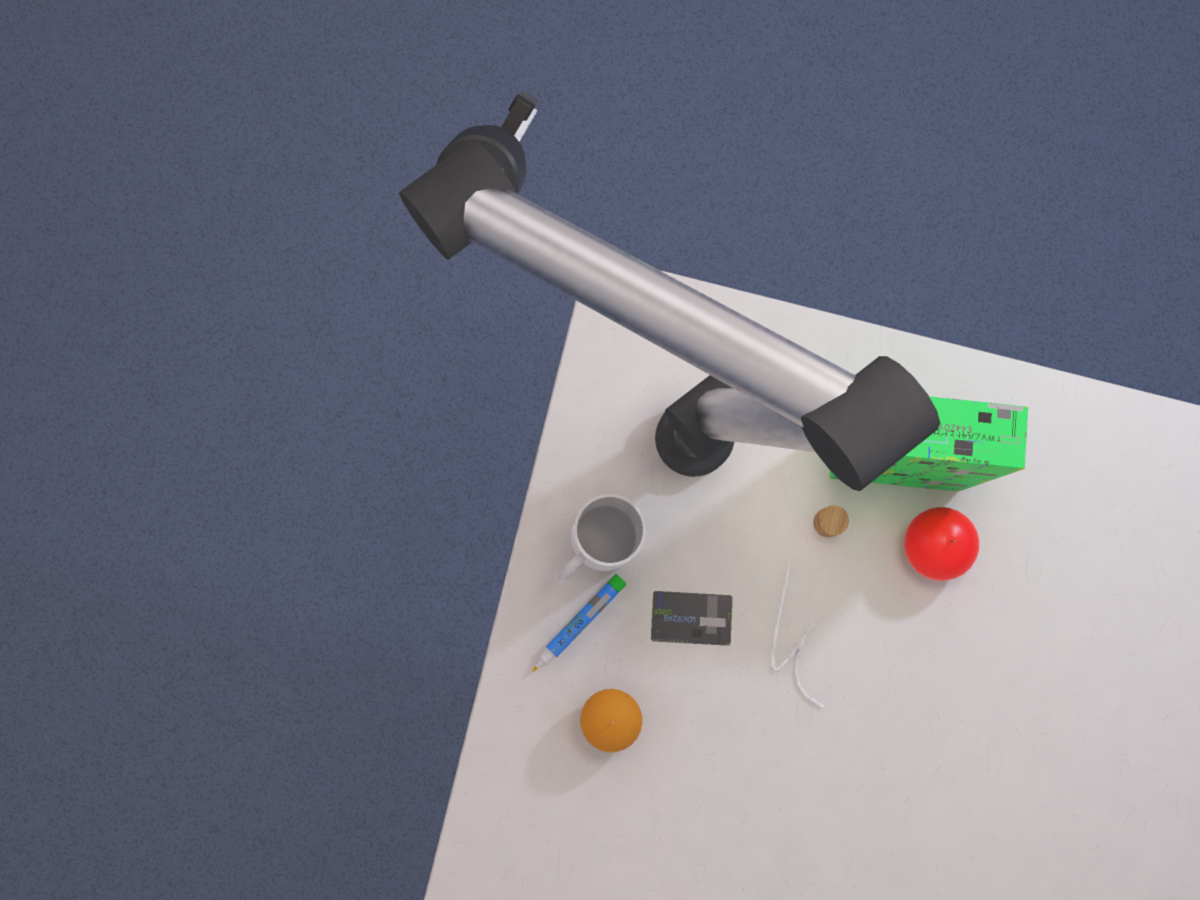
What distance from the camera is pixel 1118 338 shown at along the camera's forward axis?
2534 millimetres

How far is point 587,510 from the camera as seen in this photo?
59.99 inches

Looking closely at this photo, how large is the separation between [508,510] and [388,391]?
29.1cm

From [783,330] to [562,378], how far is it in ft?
0.821

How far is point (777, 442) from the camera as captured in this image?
1130mm

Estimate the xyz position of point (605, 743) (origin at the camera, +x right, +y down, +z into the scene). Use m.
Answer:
(0.006, 0.300, 1.464)

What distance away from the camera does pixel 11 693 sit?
2.368 meters

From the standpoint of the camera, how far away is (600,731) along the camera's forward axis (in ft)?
4.791

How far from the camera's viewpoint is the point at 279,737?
7.803ft

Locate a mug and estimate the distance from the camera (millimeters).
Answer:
(605,534), 1540 millimeters

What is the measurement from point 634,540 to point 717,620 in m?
0.124

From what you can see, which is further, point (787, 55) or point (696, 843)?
point (787, 55)

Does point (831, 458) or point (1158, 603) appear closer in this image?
point (831, 458)

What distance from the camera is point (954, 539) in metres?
1.488

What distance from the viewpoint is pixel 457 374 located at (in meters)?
2.471

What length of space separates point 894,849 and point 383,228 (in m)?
1.448

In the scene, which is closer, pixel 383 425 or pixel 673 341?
pixel 673 341

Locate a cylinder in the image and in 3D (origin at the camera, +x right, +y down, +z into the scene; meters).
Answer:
(831, 521), at (0.246, 0.076, 1.523)

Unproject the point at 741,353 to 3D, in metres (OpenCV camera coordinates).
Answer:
(0.097, -0.066, 0.985)
